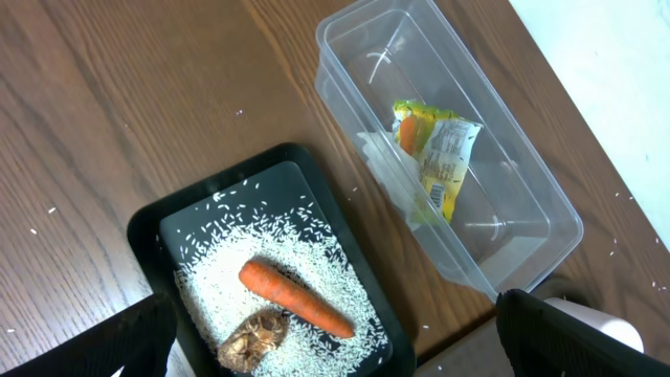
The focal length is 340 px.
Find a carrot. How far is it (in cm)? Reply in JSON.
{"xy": [262, 279], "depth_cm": 33.2}
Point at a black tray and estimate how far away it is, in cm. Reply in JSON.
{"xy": [157, 254], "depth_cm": 33.7}
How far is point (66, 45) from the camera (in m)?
0.356
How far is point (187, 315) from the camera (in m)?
0.336
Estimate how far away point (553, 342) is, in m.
0.073
